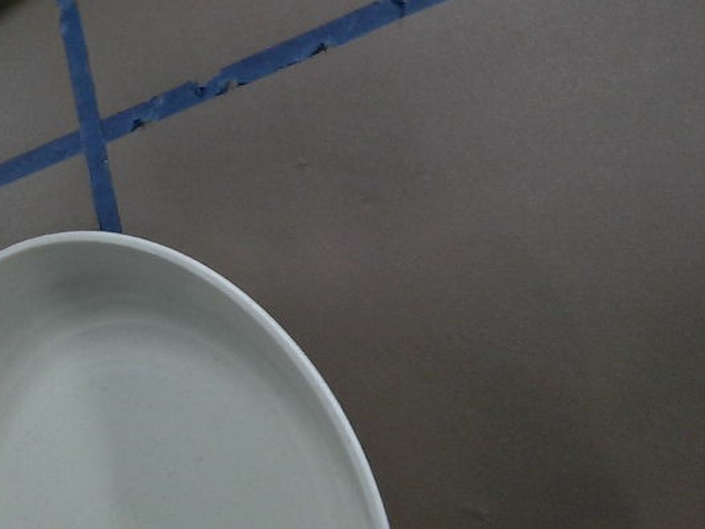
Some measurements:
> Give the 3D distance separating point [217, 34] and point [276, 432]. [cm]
14.7 cm
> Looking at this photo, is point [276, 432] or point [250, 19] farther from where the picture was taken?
point [250, 19]
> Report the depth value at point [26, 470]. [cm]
21.7 cm
